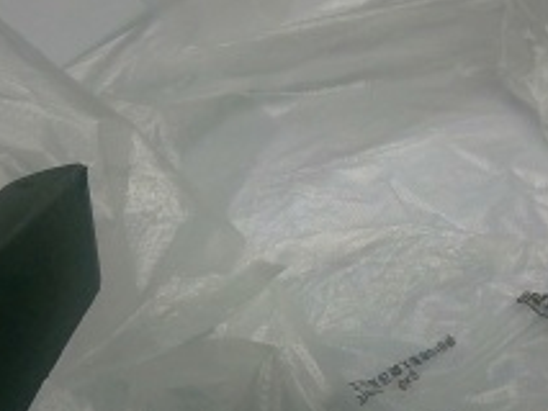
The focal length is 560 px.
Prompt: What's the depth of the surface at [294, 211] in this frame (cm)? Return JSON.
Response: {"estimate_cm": 19.4}

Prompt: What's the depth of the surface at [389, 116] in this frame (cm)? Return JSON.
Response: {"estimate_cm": 22.9}

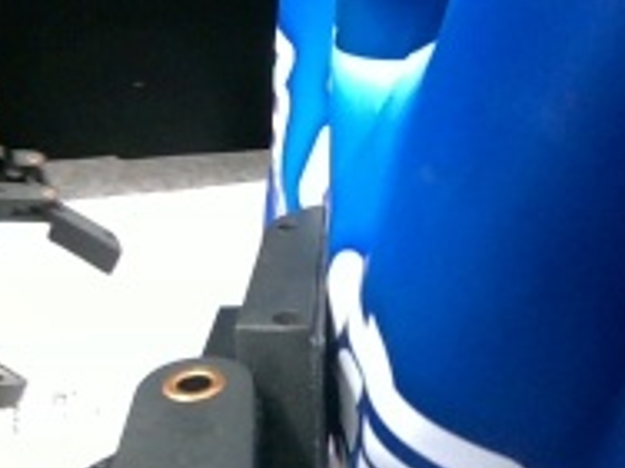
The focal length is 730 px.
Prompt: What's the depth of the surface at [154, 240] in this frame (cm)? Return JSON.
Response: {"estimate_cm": 48.6}

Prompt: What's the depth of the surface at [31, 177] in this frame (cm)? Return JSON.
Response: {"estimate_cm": 37.2}

